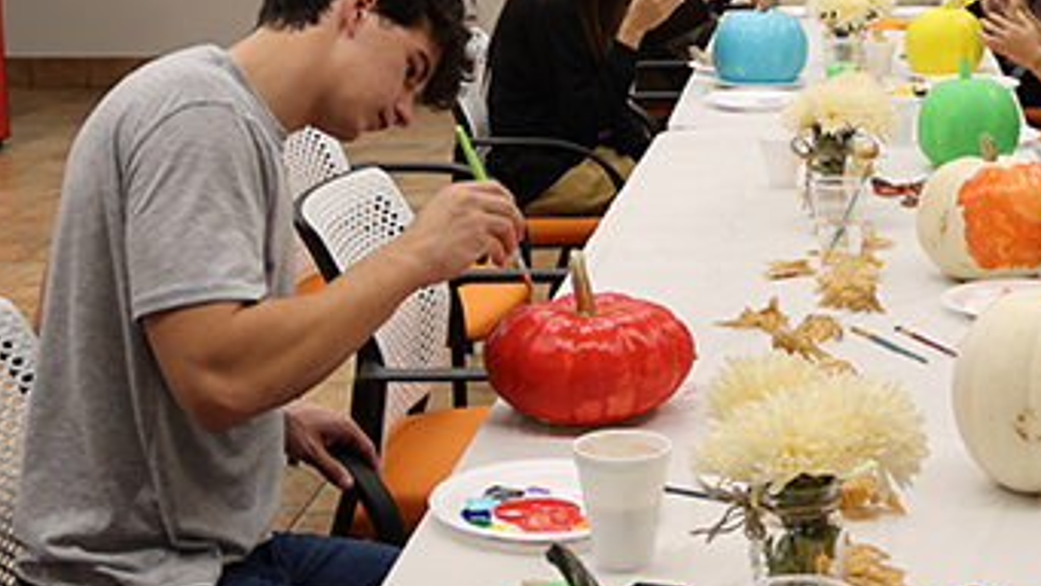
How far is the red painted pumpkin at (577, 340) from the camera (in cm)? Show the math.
Opposite edges: (520, 305), (644, 415)
Real span ≈ 19.2 cm
Span in pixels = √((644 − 520)² + (415 − 305)²) = 166 px
Focal length ≈ 1920 px
Distance from the camera = focal length × real span / span in pixels = 1920 × 19.2 / 166 = 222.1 cm
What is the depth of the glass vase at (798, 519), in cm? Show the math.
Opposite edges: (799, 474), (799, 574)
Real span ≈ 8.3 cm
Span in pixels = 574 − 474 = 100 px
Distance from the camera = focal length × real span / span in pixels = 1920 × 8.3 / 100 = 159.4 cm
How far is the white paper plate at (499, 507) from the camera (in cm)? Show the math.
Opposite edges: (429, 511), (582, 497)
Real span ≈ 16.1 cm
Span in pixels = √((582 − 429)² + (511 − 497)²) = 154 px
Distance from the camera = focal length × real span / span in pixels = 1920 × 16.1 / 154 = 200.7 cm
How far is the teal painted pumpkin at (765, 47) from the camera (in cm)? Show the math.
Opposite edges: (710, 47), (808, 47)
Real span ≈ 25.7 cm
Span in pixels = 808 − 710 = 98 px
Distance from the camera = focal length × real span / span in pixels = 1920 × 25.7 / 98 = 503.5 cm
